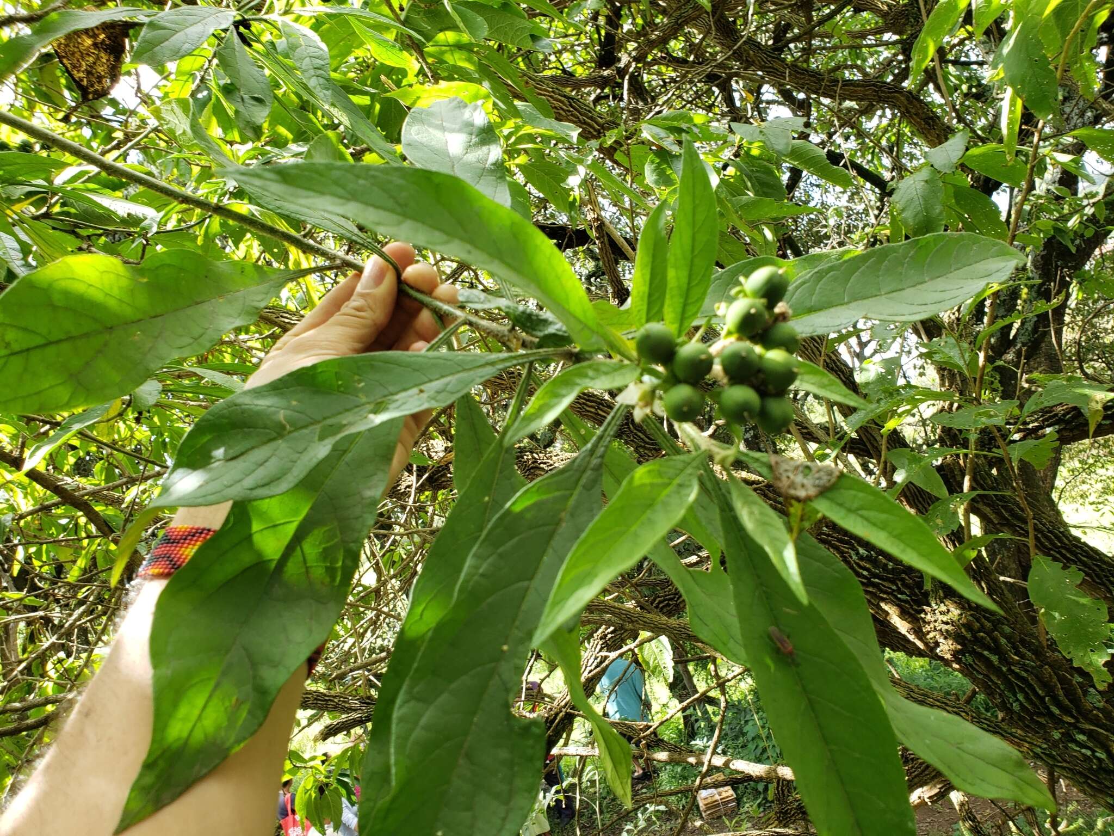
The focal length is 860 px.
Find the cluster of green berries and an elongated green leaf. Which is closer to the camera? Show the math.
Cluster of green berries: at (737, 360), depth ≈ 29.6 cm
Elongated green leaf: at (314, 418), depth ≈ 32.8 cm
Depths: 29.6 < 32.8
Closer: cluster of green berries
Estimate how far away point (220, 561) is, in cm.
34.5
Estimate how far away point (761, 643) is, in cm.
31.7
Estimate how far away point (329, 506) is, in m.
0.368
